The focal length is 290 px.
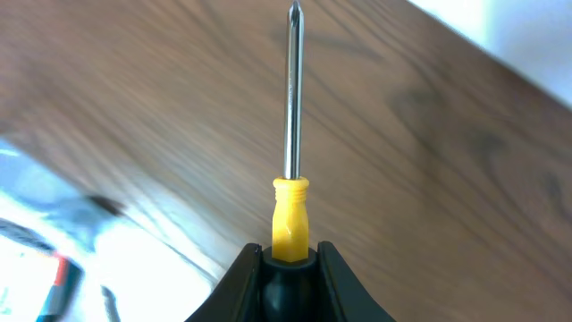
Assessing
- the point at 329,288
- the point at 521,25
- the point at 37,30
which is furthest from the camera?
the point at 37,30

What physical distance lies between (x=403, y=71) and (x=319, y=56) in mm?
86

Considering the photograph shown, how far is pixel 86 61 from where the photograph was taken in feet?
1.012

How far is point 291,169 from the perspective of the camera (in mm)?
86

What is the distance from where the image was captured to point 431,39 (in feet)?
0.961

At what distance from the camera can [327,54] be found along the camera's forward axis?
0.297 m

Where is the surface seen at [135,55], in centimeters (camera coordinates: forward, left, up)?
(30.6, 15.7, 11.0)

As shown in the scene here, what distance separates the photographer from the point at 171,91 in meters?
0.303

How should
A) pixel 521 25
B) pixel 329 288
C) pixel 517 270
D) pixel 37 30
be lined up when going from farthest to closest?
pixel 37 30, pixel 517 270, pixel 521 25, pixel 329 288

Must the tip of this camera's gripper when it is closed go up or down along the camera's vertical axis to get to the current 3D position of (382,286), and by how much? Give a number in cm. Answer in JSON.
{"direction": "down", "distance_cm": 9.1}

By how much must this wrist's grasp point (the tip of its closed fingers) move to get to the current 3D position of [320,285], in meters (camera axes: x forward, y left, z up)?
(-0.017, -0.010, 0.001)

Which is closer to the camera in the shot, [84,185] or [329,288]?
[329,288]

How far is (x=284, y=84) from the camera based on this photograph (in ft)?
0.980

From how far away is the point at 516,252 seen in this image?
0.282 m

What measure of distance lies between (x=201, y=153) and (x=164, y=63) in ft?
0.338

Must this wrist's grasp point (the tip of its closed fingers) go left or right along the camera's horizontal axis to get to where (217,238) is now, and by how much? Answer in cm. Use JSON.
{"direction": "left", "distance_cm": 6.7}

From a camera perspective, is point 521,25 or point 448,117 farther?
point 448,117

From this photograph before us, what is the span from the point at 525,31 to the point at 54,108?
45.9 cm

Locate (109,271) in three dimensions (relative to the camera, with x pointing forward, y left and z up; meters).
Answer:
(0.299, 0.181, -0.116)

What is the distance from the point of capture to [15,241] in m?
0.305

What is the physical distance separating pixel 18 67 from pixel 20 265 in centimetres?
21.1

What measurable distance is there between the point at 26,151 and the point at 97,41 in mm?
141

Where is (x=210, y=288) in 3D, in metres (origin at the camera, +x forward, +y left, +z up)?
(0.294, 0.074, -0.131)

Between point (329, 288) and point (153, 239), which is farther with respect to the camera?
point (153, 239)

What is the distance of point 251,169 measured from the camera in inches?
11.68

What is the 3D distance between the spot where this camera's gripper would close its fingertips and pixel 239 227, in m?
0.208

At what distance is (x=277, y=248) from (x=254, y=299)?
0.016 m
